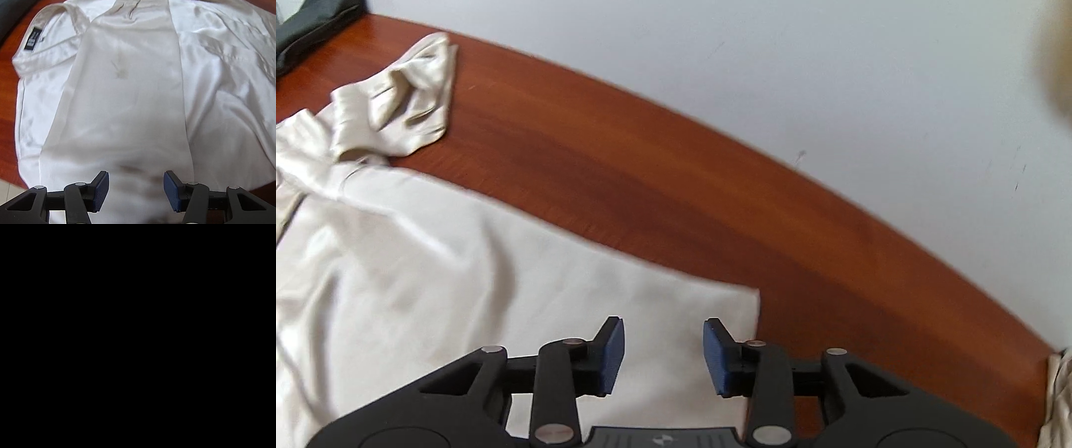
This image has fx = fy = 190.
**Tell which is farther away: the cream satin shirt at (158,84) or the spot at (123,218).**
The cream satin shirt at (158,84) is the more distant one.

**How far into the scene is the spot at (83,188), counting from the camera in metres?**
The camera is 0.097 m from the spot at (83,188).

**Say the depth of the spot at (117,9). Give it in metres.**
About 0.330 m from the camera.

**How far does the spot at (215,13) lie from the point of view of this shot in metres?**
About 0.347 m from the camera.

**Let me check the distance from the cream satin shirt at (158,84) to the spot at (123,218). Give it in metres.**
0.179 m or so.

**Could you estimate how far the spot at (19,130) is from the camera in metres?**
The spot at (19,130) sits about 0.225 m away.

**Give me the range from the camera to the spot at (159,104). Give it in metres.**
Approximately 0.250 m.

